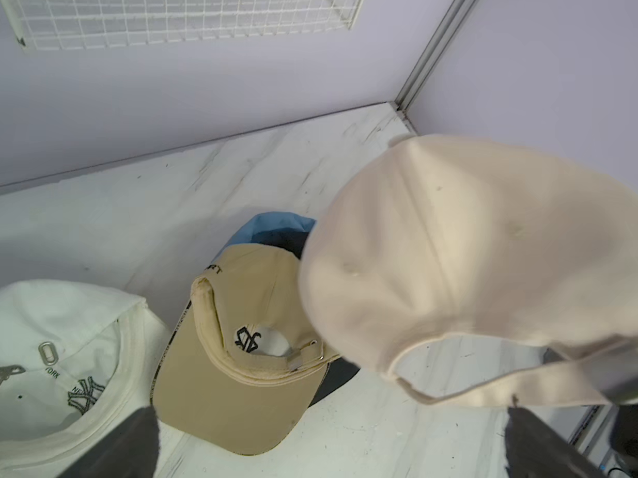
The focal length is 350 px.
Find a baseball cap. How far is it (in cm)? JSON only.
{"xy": [472, 237], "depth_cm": 15.7}
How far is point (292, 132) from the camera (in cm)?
68.2
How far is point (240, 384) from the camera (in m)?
0.411
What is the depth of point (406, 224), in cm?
16.6
